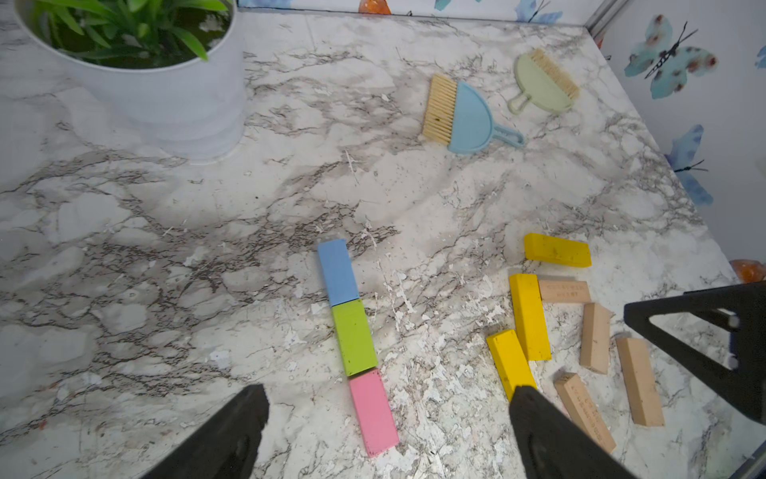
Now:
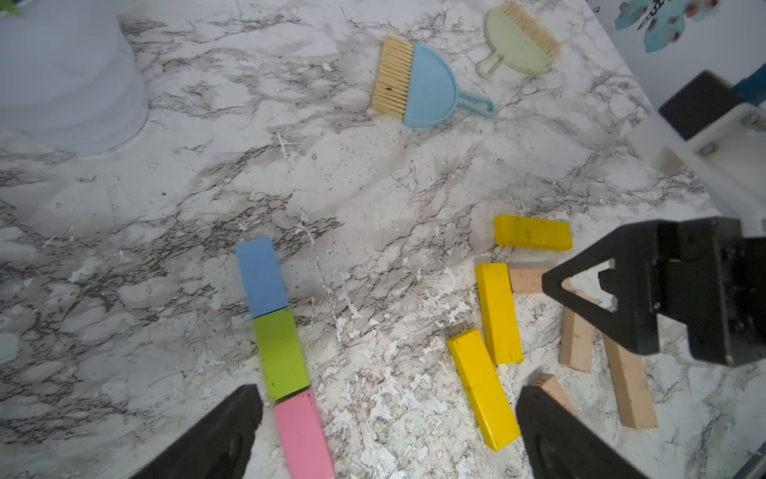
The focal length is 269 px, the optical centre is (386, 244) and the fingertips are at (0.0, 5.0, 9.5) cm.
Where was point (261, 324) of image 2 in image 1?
[338, 311]
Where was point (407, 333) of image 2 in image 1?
[453, 329]
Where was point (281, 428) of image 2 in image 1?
[355, 399]
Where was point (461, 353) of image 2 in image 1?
[500, 348]
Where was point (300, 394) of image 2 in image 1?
[371, 372]
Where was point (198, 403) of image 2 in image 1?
[285, 374]
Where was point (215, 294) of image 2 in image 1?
[298, 284]
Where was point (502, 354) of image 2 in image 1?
[533, 352]
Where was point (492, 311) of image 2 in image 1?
[524, 314]
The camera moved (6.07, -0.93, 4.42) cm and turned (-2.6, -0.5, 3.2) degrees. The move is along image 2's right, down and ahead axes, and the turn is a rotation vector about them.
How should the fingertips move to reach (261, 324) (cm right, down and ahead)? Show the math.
Same point in image 1: (338, 311)
Lens distortion: small
With the camera's turn undone = (338, 311) rotated by (2.6, 0.5, -3.2) degrees = (344, 301)
Parallax in x = 344 - 261 = 83 px
Pixels from centre = 344 - 386 = -42 px
Depth = (focal length × move right - pixels from centre × move ahead) / parallax = (269 × 6.07 - (-42) × 4.42) / 83 = (1632.83 - (-185.64)) / 83 = 1818.47 / 83 = 21.9 cm
Right of the camera ≈ -10.2 cm
Down from the camera ≈ 6.1 cm
Offset = (right, down, depth) - fingertips = (-10.2, 6.1, 21.9) - (0.0, 5.0, 9.5) = (-10.2, 1.1, 12.4) cm
Would closing now pinch that exact spot? no
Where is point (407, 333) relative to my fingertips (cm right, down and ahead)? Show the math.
Same point in image 1: (453, 329)
Lens distortion: small
With the camera's turn undone = (453, 329) rotated by (2.6, 0.5, -3.2) degrees = (459, 312)
Parallax in x = 459 - 407 = 52 px
Pixels from centre = 459 - 386 = 73 px
Depth = (focal length × move right - pixels from centre × move ahead) / parallax = (269 × 6.07 - 73 × 4.42) / 52 = (1632.83 - 322.66) / 52 = 1310.17 / 52 = 25.2 cm
Right of the camera ≈ 2.0 cm
Down from the camera ≈ 7.9 cm
Offset = (right, down, depth) - fingertips = (2.0, 7.9, 25.2) - (0.0, 5.0, 9.5) = (2.0, 2.9, 15.7) cm
Would closing now pinch that exact spot? no
